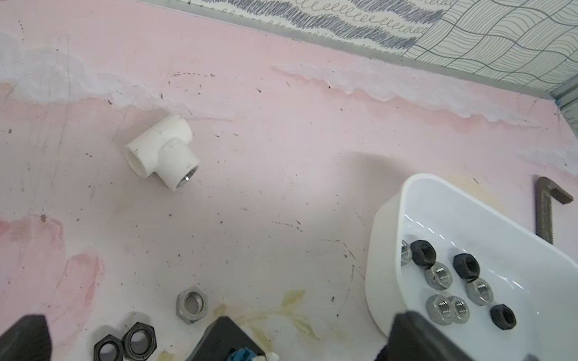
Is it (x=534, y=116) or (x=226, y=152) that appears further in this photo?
(x=534, y=116)

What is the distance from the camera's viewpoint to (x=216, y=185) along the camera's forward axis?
362 millimetres

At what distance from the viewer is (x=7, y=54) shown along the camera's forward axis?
309mm

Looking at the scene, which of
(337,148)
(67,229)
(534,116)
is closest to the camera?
(67,229)

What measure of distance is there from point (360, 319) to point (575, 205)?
44.5 centimetres

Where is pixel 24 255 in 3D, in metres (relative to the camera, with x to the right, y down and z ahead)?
(-0.205, 0.056, 0.257)

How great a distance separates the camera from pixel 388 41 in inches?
23.97

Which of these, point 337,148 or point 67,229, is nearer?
point 67,229

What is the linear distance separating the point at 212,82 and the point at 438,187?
0.877 feet

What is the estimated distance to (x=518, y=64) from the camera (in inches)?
28.42

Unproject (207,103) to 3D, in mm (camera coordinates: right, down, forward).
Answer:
(-94, -84, 400)

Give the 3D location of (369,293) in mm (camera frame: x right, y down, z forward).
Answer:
(72, 98, 383)

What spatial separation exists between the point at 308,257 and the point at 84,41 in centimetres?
32.3

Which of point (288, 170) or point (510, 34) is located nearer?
point (288, 170)

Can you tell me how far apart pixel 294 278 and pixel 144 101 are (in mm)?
226

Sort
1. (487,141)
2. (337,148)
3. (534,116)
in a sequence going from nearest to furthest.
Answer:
(337,148) → (487,141) → (534,116)

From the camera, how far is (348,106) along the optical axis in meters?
0.51

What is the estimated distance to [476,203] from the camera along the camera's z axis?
0.42 metres

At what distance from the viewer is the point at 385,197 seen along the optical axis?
0.46 meters

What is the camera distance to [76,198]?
11.51 inches

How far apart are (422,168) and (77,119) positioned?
1.388 ft

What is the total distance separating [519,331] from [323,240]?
23.5 cm

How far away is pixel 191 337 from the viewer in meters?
0.30
